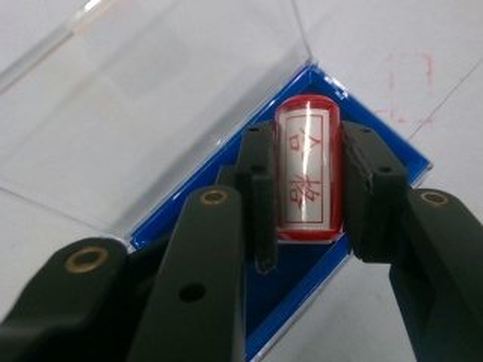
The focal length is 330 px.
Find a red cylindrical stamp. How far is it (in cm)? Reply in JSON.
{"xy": [307, 116], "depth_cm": 10.6}
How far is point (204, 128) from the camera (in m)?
0.188
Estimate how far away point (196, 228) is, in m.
0.069
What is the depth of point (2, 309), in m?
0.170
